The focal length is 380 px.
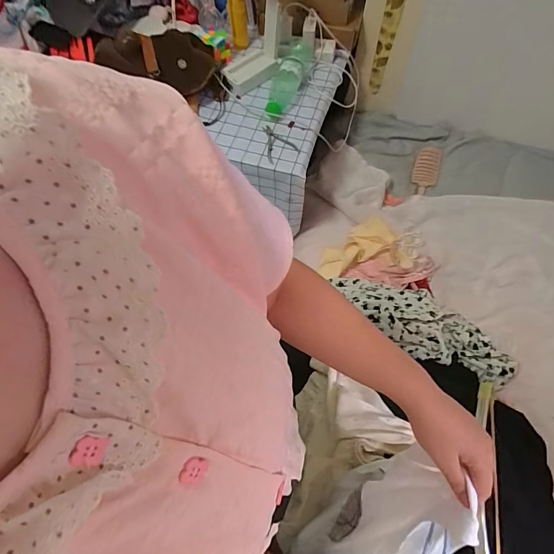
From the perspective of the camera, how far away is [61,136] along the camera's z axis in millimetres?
164

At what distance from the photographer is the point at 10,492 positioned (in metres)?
0.158

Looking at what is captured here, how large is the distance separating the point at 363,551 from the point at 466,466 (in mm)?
234

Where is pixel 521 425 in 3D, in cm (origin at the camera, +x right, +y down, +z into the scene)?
(52.2, 31.7, 80.6)

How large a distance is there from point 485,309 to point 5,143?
1.027m

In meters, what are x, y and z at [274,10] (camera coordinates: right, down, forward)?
(-0.006, -0.608, 0.860)

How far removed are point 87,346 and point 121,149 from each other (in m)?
0.100

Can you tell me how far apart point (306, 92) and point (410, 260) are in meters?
0.490

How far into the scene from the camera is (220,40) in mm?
896

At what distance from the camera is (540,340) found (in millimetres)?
900

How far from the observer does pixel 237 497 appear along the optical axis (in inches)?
9.16

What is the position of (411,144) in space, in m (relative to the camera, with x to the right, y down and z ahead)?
(0.395, -0.388, 1.107)

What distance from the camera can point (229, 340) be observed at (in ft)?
0.793

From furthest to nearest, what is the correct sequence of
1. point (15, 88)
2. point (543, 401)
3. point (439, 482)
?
point (543, 401), point (439, 482), point (15, 88)

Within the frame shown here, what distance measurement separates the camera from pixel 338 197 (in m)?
1.007

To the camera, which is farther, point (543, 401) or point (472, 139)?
point (472, 139)

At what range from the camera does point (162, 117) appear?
0.219m

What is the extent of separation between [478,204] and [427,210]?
0.147 metres

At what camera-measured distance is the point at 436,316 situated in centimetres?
84.9

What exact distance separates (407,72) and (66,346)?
137.6cm

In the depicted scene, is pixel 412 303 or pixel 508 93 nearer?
pixel 412 303

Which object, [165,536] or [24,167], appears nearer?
[24,167]

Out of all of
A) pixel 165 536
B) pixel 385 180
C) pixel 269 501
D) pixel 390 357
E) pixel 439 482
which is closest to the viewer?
pixel 165 536
